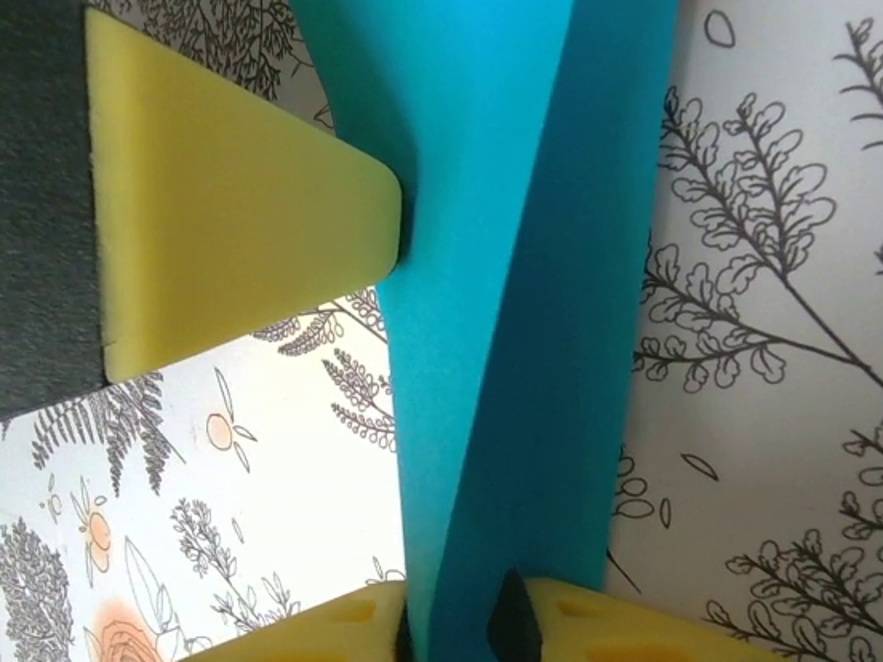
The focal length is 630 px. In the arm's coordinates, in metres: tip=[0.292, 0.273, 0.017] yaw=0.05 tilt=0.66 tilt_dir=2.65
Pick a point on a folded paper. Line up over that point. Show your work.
Folded paper: pixel (503, 306)
Going straight down, the gripper lands at: (466, 606)
Error right in the image: about 0.010 m
Error up in the image: about 0.045 m
Image right, in the arm's axes = (cos(yaw), sin(yaw)) = (cos(0.05), sin(0.05)) = (0.999, 0.050)
Image up, in the arm's axes = (-sin(yaw), cos(yaw)) = (-0.050, 0.999)
Move = error right * image right + error up * image up = 0.010 * (0.999, 0.050) + 0.045 * (-0.050, 0.999) = (0.008, 0.045) m
Goal = tip + move = (0.292, 0.273) + (0.008, 0.045) = (0.300, 0.318) m
Length of the move = sqrt(0.008^2 + 0.045^2) = 0.046 m
Lined up already (within 0.02 m)? 0.046 >= 0.02, so no
